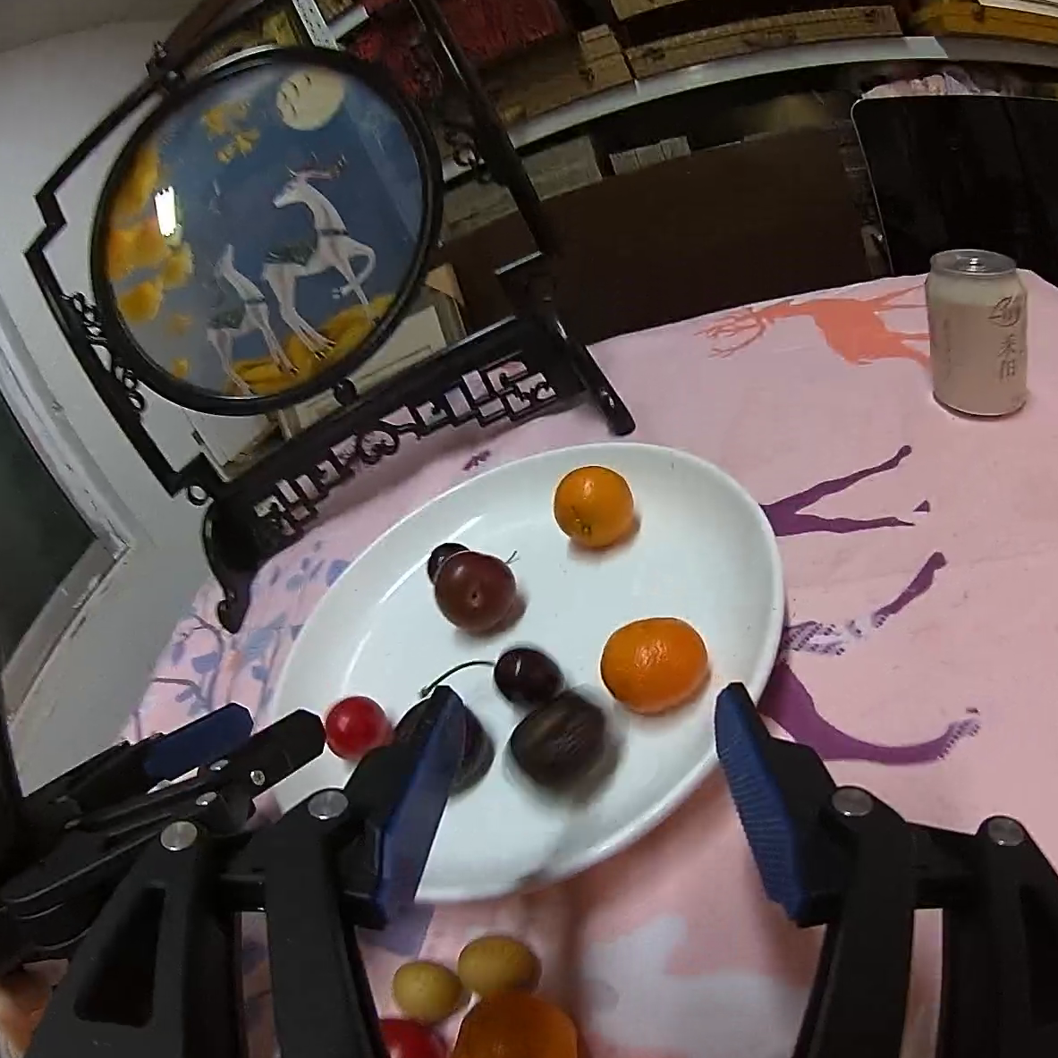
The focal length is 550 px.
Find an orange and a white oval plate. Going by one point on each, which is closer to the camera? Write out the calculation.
Orange: pixel (653, 661), depth ~ 18.9 cm
White oval plate: pixel (702, 556), depth ~ 25.1 cm
Compare the depths: 18.9 < 25.1
Closer: orange
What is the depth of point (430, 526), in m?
0.334
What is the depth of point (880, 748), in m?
0.164
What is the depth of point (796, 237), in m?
0.854
